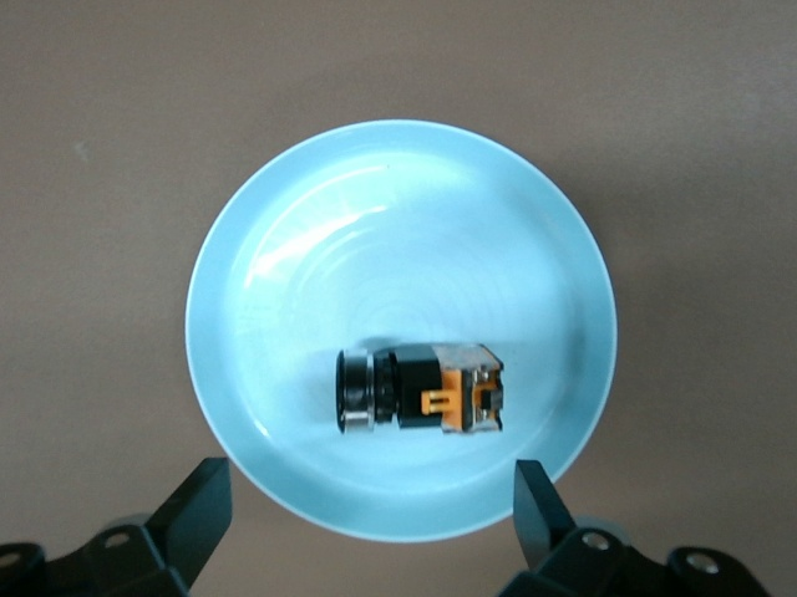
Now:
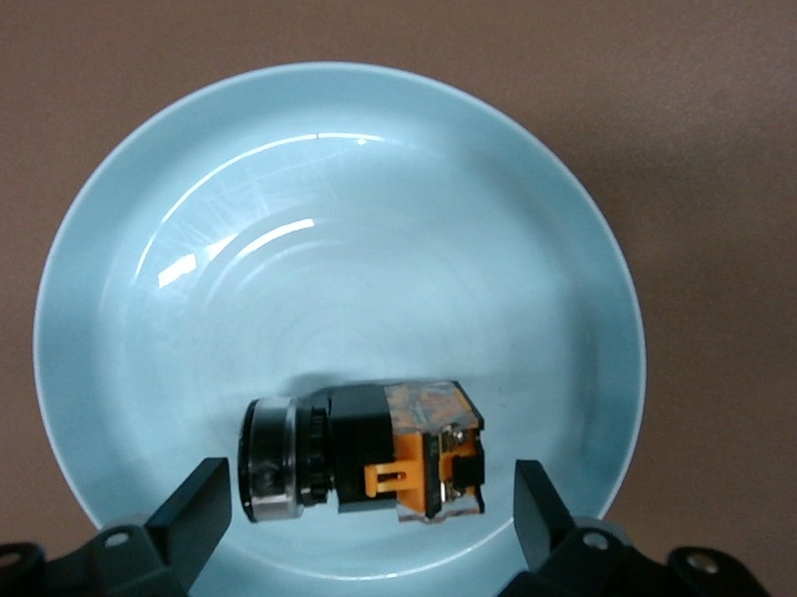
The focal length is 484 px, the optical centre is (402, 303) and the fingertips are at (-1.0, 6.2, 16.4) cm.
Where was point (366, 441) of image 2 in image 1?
[423, 375]
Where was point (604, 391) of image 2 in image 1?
[588, 356]
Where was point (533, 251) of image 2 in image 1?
[540, 255]
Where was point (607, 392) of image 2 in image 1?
[590, 357]
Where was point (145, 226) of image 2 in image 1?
[261, 229]
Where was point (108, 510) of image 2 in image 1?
[227, 434]
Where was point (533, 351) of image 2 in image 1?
[539, 326]
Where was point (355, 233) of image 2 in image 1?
[412, 235]
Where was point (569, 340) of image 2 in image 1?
[565, 320]
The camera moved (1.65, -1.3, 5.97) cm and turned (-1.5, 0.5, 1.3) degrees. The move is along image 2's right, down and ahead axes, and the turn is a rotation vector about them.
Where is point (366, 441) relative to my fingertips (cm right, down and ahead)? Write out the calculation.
Match in image 1: (423, 375)
Lens distortion: small
Without the rotation = (423, 375) rotated by (1.5, -0.5, -1.3) degrees = (420, 362)
Parallax in y = 362 - 441 = -79 px
Pixels from centre = 362 - 303 = 59 px
Depth = (focal length * move down - pixels from centre * move ahead) / parallax = (484 * (-1.3) - 59 * 5.97) / (-79) = (-629.2 - 352.23) / (-79) = -981.43 / (-79) = 12.4 cm
Right of the camera = (x - centre x) * depth / focal length = (366 - 402) * 12.4 / 484 = -0.9 cm
Down from the camera = (y - centre y) * depth / focal length = (441 - 303) * 12.4 / 484 = 3.5 cm
From the fingertips = (right, down, depth) - fingertips = (-0.9, 3.5, 12.4) - (-1.0, 6.2, 16.4) = (0.1, -2.7, -4.0) cm
Between the fingers? no
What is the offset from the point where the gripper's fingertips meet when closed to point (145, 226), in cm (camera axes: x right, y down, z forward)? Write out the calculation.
Match in image 1: (261, 229)
Lens distortion: small
Without the rotation = (261, 229) rotated by (1.5, -0.5, -1.3) degrees = (254, 219)
Parallax in x = 254 - 145 = 109 px
Pixels from centre = 254 - 402 = -148 px
Depth = (focal length * move right - pixels from centre * move ahead) / parallax = (484 * 1.65 - (-148) * 5.97) / 109 = (798.6 - (-883.56)) / 109 = 1682.16 / 109 = 15.4 cm
Right of the camera = (x - centre x) * depth / focal length = (145 - 402) * 15.4 / 484 = -8.2 cm
Down from the camera = (y - centre y) * depth / focal length = (226 - 303) * 15.4 / 484 = -2.4 cm
From the fingertips = (right, down, depth) - fingertips = (-8.2, -2.4, 15.4) - (-1.0, 6.2, 16.4) = (-7.2, -8.6, -1.0) cm
Between the fingers? no
